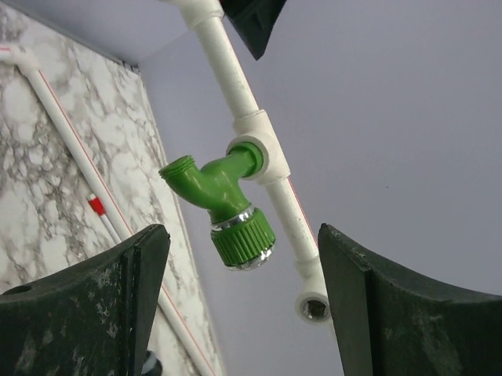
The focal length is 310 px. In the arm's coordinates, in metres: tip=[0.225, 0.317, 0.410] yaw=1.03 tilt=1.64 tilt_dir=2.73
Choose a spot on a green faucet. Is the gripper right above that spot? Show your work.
Green faucet: pixel (223, 197)
Where the gripper would land: left of the picture
Offset right in the picture ~ 0.005 m
Offset up in the picture ~ 0.038 m
Picture right, in the arm's axes = (cos(yaw), sin(yaw)) = (cos(1.03), sin(1.03)) = (0.515, 0.857)
Picture up, in the arm's axes = (-sin(yaw), cos(yaw)) = (-0.857, 0.515)
Move = offset right * picture right + offset up * picture up = 0.005 * (0.515, 0.857) + 0.038 * (-0.857, 0.515) = (-0.030, 0.024) m
Target = tip + move = (0.225, 0.317) + (-0.030, 0.024) = (0.195, 0.341) m
Distance to move = sqrt((-0.030)**2 + 0.024**2) = 0.038 m
Lined up (within 0.02 m)? 0.038 >= 0.02, so no
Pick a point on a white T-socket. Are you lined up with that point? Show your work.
White T-socket: pixel (274, 160)
Where the gripper would land: left of the picture
Offset right in the picture ~ 0.051 m
Offset up in the picture ~ 0.118 m
Picture right, in the arm's axes = (cos(yaw), sin(yaw)) = (cos(1.03), sin(1.03)) = (0.515, 0.857)
Picture up, in the arm's axes = (-sin(yaw), cos(yaw)) = (-0.857, 0.515)
Move = offset right * picture right + offset up * picture up = 0.051 * (0.515, 0.857) + 0.118 * (-0.857, 0.515) = (-0.075, 0.104) m
Target = tip + move = (0.225, 0.317) + (-0.075, 0.104) = (0.150, 0.421) m
Distance to move = sqrt((-0.075)**2 + 0.104**2) = 0.128 m
Lined up (within 0.02 m)? 0.128 >= 0.02, so no
